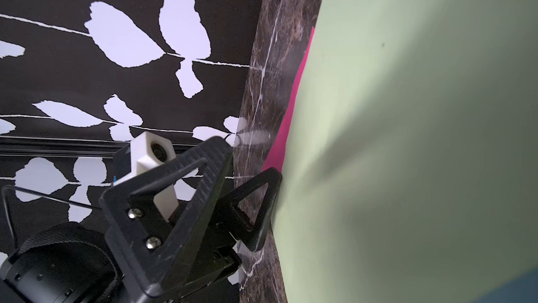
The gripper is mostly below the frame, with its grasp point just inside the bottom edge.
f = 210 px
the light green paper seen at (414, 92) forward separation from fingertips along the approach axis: 0.6in
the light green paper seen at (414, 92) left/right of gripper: Right
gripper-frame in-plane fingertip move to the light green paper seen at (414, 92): Right: 1.9in, up: 3.2in
